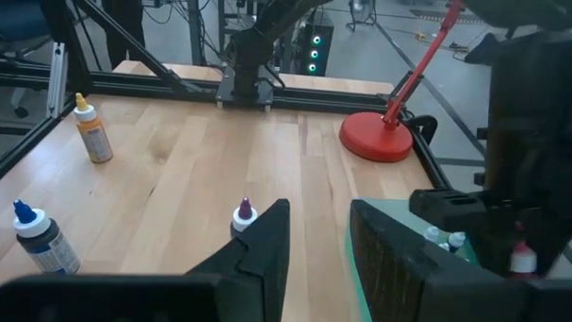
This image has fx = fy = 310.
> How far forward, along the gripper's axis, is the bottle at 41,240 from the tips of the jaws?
around 6.8 inches
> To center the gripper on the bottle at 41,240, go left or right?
left
